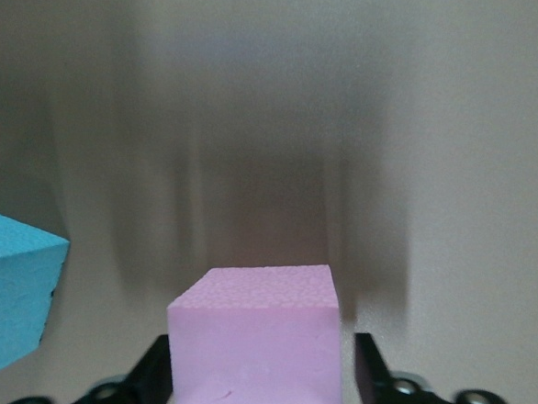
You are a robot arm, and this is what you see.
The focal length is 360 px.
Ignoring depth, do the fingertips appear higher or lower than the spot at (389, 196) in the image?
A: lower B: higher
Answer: A
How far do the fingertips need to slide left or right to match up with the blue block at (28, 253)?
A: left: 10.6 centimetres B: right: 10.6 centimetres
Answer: A
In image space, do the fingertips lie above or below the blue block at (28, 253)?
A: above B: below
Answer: B
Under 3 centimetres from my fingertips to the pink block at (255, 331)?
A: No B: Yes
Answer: A
